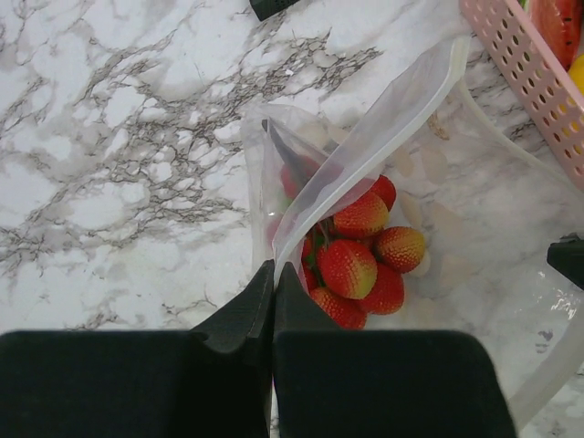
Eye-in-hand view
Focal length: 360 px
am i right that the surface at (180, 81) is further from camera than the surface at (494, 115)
yes

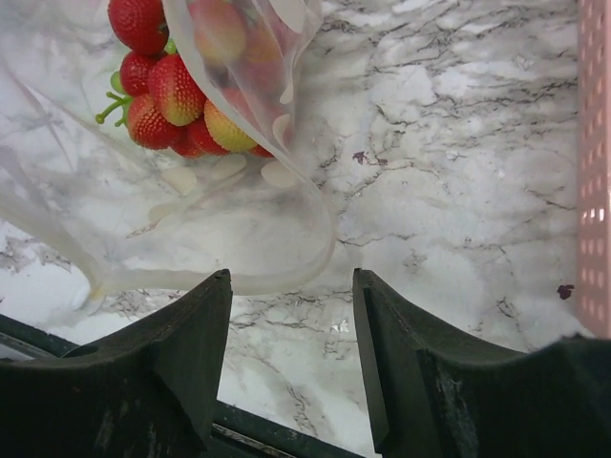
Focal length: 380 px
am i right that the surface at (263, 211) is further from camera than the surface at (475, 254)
yes

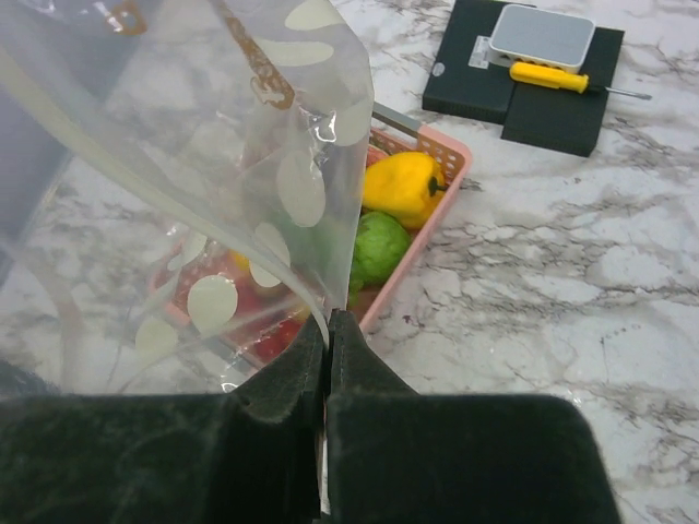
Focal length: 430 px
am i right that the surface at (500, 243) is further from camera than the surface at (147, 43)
yes

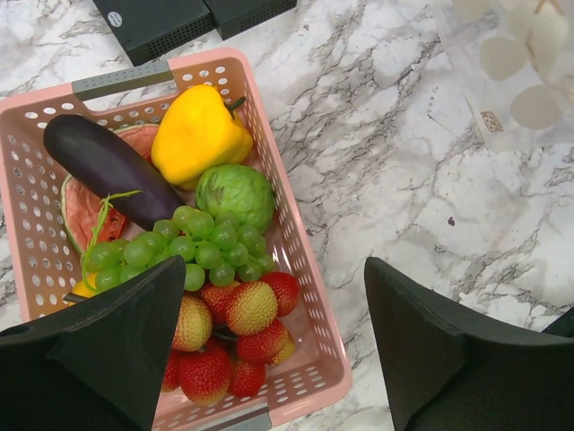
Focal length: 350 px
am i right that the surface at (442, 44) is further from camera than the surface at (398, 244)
yes

